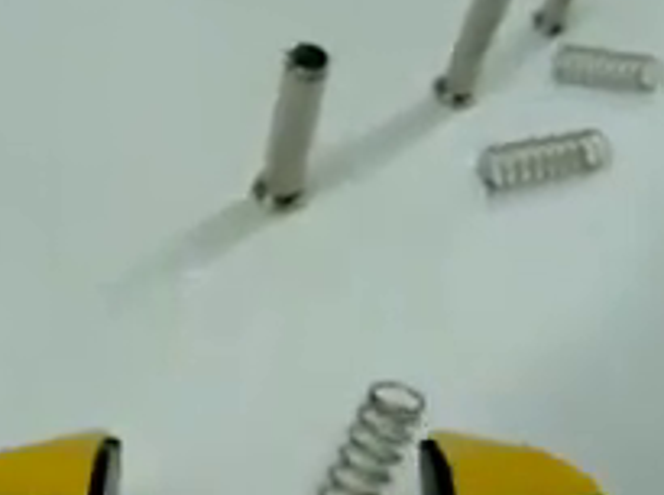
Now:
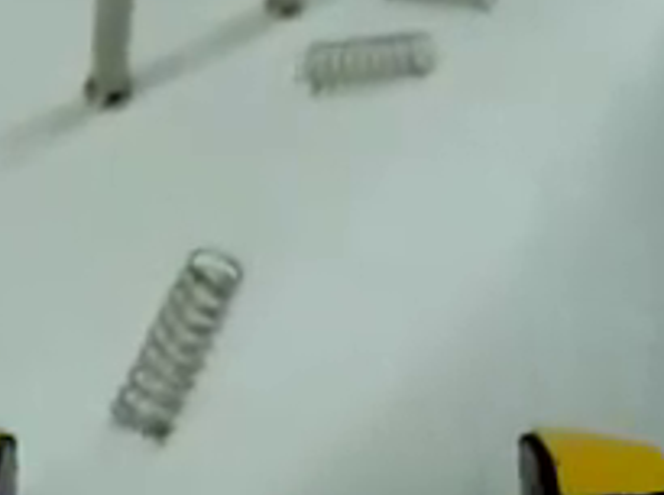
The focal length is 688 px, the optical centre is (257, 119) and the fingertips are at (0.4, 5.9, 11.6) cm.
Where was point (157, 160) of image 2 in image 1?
[333, 273]
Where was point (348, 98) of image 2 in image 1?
[523, 202]
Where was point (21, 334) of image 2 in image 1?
[195, 462]
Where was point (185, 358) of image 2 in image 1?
[364, 494]
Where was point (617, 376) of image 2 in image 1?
out of view
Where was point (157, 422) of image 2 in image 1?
out of view
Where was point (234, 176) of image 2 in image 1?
[412, 293]
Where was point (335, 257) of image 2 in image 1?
[512, 381]
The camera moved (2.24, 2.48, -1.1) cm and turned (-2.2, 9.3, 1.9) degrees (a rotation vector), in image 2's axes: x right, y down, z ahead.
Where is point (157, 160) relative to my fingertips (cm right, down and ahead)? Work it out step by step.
Same point in image 1: (333, 273)
Lens distortion: small
Without the rotation = (333, 273) rotated by (2.2, -9.3, -1.9) degrees = (225, 244)
Shift in y = 244 - 160 = 84 px
Pixels from centre = 244 - 119 = 125 px
Depth = (focal length · move down - pixels from centre · move ahead) / shift = (688 · 2.48 - 125 · (-1.1)) / 84 = (1706.24 - (-137.5)) / 84 = 1843.74 / 84 = 21.9 cm
Right of the camera = (x - centre x) · depth / focal length = (157 - 257) · 21.9 / 688 = -3.2 cm
Down from the camera = (y - centre y) · depth / focal length = (160 - 119) · 21.9 / 688 = 1.3 cm
Offset = (right, down, depth) - fingertips = (-3.2, 1.3, 21.9) - (0.4, 5.9, 11.6) = (-3.6, -4.6, 10.3) cm
Would closing now pinch that exact spot? no
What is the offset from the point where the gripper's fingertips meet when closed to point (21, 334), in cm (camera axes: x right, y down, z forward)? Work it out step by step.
Same point in image 1: (195, 462)
Lens distortion: too large to triangulate
Depth by eye ≈ 16.2 cm
Right of the camera ≈ -6.0 cm
Down from the camera ≈ 5.5 cm
Offset = (right, down, depth) - fingertips = (-6.0, 5.5, 16.2) - (0.4, 5.9, 11.6) = (-6.4, -0.4, 4.6) cm
Would closing now pinch that exact spot? no
